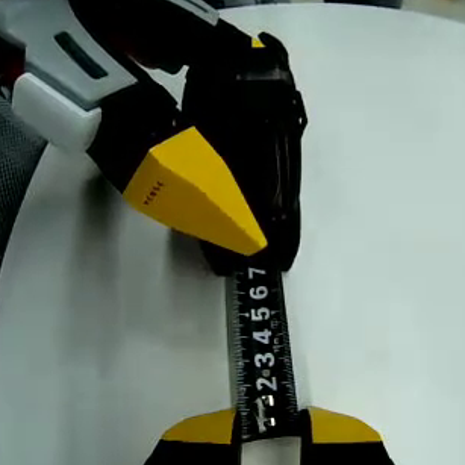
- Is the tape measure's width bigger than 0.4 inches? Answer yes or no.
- yes
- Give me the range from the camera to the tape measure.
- around 4.2 inches
